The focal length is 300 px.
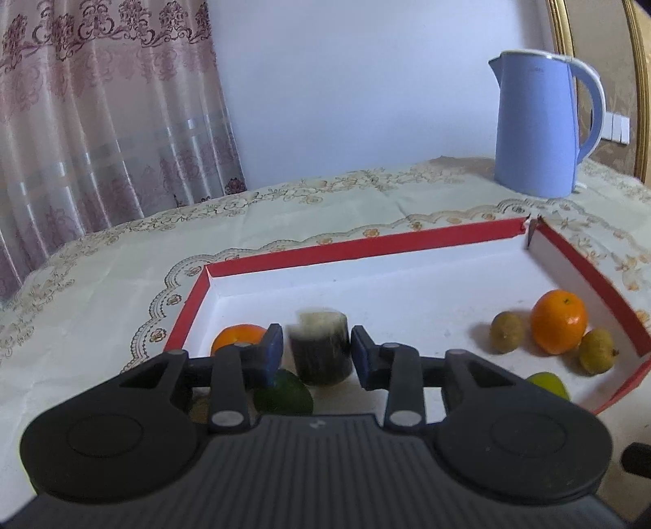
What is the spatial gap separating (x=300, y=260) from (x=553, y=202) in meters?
0.38

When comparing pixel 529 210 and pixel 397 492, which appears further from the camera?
pixel 529 210

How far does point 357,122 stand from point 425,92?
0.896ft

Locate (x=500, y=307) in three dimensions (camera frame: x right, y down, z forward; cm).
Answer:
(14.0, 3.8, 20.0)

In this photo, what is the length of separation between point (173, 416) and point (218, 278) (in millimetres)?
208

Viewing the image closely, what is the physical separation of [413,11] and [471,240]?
94.2 cm

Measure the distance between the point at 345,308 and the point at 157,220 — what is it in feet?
1.40

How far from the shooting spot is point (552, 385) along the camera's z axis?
10.6cm

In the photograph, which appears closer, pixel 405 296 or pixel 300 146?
pixel 405 296

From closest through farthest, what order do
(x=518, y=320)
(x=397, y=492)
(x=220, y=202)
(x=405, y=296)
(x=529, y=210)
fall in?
(x=397, y=492) → (x=518, y=320) → (x=405, y=296) → (x=529, y=210) → (x=220, y=202)

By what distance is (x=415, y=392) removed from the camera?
7.1 cm

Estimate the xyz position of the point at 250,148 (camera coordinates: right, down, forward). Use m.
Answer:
(-0.276, -0.448, 1.167)

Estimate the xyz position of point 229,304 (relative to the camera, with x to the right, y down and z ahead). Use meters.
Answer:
(-0.076, 0.040, 0.253)

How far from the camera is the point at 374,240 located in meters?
0.25

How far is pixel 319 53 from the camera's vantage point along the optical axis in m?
0.89

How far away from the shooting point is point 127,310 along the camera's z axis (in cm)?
27.1

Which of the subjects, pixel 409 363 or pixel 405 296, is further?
pixel 405 296

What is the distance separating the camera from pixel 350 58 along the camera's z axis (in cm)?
87.9

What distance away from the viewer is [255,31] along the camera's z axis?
35.12 inches

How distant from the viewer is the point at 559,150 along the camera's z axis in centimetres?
32.9

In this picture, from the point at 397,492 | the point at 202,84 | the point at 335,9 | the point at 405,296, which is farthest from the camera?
the point at 202,84

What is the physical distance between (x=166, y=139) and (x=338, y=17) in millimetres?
737

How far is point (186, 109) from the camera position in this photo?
966mm
